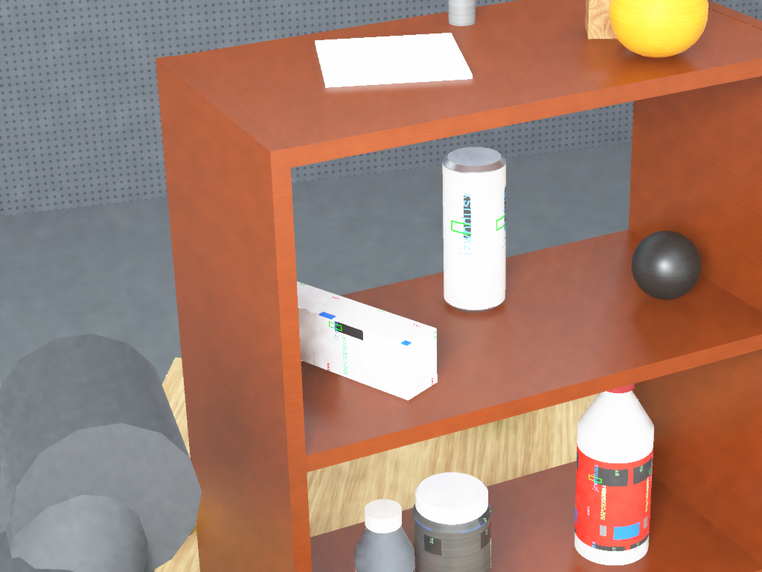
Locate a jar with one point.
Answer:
(452, 524)

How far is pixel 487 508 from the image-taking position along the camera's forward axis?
4.555 ft

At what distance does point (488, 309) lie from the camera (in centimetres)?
143.3

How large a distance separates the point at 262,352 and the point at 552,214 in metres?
3.017

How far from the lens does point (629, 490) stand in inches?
58.06

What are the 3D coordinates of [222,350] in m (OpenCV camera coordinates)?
(-0.124, 0.050, 1.316)

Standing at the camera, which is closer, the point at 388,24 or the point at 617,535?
the point at 388,24

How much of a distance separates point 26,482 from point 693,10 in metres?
0.619

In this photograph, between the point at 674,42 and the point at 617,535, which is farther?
the point at 617,535

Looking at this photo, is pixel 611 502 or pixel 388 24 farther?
pixel 611 502

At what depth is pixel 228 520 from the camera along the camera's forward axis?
1.402 meters

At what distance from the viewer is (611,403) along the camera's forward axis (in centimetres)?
145.8

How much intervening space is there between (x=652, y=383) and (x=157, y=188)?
288.1cm

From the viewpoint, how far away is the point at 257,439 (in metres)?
1.281

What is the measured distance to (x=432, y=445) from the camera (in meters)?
1.733

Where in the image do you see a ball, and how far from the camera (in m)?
(666, 265), 1.413 m

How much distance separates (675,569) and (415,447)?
0.334 m

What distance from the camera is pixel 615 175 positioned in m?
4.414

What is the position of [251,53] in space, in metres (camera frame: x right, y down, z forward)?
(-0.102, -0.183, 1.322)
